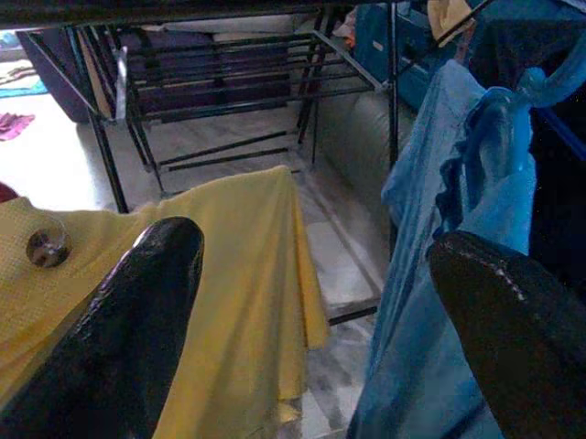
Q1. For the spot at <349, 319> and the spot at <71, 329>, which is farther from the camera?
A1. The spot at <349, 319>

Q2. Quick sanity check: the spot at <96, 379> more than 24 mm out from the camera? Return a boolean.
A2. True

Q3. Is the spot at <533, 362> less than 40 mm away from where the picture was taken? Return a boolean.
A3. False

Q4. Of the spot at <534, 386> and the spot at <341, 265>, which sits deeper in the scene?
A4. The spot at <341, 265>

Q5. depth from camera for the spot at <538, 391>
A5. 65 mm

